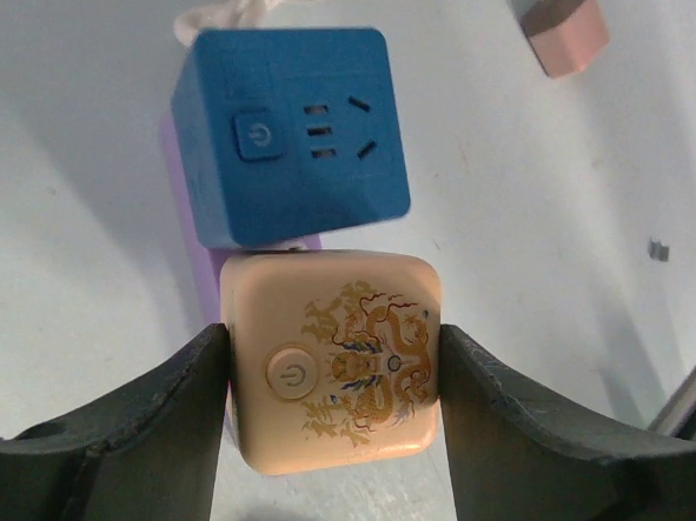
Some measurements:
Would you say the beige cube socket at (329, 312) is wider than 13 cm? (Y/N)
N.
